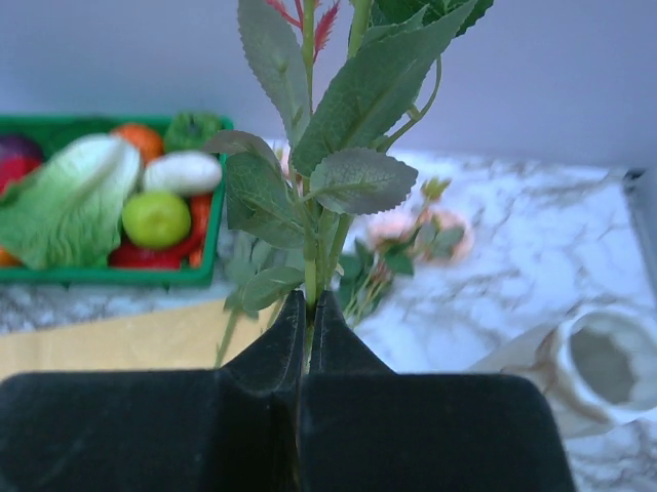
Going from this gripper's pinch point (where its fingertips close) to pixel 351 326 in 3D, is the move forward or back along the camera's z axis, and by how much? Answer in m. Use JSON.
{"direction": "forward", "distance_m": 0.329}

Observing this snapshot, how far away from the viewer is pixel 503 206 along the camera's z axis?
571mm

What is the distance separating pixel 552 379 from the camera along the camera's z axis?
0.247 m

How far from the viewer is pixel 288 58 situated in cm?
10.6

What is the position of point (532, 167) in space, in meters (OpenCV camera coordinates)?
(0.303, -0.122, 0.604)

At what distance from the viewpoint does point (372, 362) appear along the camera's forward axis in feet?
0.272

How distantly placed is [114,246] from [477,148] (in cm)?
51.2

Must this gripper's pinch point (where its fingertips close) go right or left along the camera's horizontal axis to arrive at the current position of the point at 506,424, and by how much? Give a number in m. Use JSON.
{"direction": "right", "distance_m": 0.020}

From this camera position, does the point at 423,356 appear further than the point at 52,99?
No

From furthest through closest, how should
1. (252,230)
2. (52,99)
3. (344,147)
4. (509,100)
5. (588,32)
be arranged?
(52,99), (509,100), (588,32), (252,230), (344,147)

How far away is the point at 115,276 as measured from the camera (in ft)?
1.457

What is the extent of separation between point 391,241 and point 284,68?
390 millimetres

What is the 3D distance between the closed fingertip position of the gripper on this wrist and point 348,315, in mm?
338

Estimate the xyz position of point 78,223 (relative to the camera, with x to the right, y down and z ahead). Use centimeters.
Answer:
(-28.3, -2.7, 44.6)

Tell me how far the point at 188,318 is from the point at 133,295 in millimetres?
79

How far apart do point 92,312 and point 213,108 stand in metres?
0.317

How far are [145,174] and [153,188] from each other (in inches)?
1.00

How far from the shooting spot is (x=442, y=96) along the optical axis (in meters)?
0.526

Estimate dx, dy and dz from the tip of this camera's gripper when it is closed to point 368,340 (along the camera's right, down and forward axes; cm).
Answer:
(4.9, 9.0, 32.8)

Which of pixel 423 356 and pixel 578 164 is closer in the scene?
pixel 423 356

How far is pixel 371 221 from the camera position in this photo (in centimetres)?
53.4

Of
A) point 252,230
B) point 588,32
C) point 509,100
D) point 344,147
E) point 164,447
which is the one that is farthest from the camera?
point 509,100

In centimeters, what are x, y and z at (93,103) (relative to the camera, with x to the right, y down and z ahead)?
(-34.7, -21.3, 58.3)

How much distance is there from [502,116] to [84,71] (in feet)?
1.860

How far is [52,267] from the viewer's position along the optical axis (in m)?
0.444

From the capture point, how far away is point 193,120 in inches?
20.16

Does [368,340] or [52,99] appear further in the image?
[52,99]
